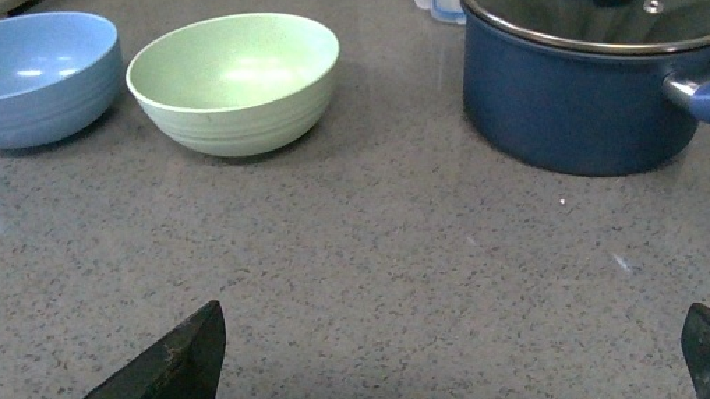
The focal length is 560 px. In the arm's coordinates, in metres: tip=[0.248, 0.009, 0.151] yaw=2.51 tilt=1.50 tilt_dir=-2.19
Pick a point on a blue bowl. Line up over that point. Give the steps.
Blue bowl: pixel (52, 88)
Spot straight below the gripper: below the image
Offset right in the image ≈ -0.219 m
Offset up in the image ≈ 0.234 m
Image right, in the arm's axes = (cos(yaw), sin(yaw)) = (cos(2.51), sin(2.51)) = (-0.807, 0.590)
Image up, in the arm's axes = (-sin(yaw), cos(yaw)) = (-0.590, -0.807)
Move = offset right × image right + offset up × image up = -0.219 × (-0.807, 0.590) + 0.234 × (-0.590, -0.807) = (0.039, -0.318) m
Goal = tip + move = (0.248, 0.009) + (0.039, -0.318) = (0.287, -0.309) m
Length of the move = √(0.039² + (-0.318)²) = 0.320 m
Lined up already (within 0.02 m)? 0.320 ≥ 0.02, so no
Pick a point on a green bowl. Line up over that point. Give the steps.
Green bowl: pixel (235, 87)
Spot straight below the gripper: below the image
Offset right in the image ≈ -0.135 m
Offset up in the image ≈ 0.306 m
Image right, in the arm's axes = (cos(yaw), sin(yaw)) = (cos(2.51), sin(2.51)) = (-0.807, 0.590)
Image up, in the arm's axes = (-sin(yaw), cos(yaw)) = (-0.590, -0.807)
Move = offset right × image right + offset up × image up = -0.135 × (-0.807, 0.590) + 0.306 × (-0.590, -0.807) = (-0.072, -0.327) m
Goal = tip + move = (0.248, 0.009) + (-0.072, -0.327) = (0.176, -0.318) m
Length of the move = √((-0.072)² + (-0.327)²) = 0.335 m
Lined up already (within 0.02 m)? 0.335 ≥ 0.02, so no
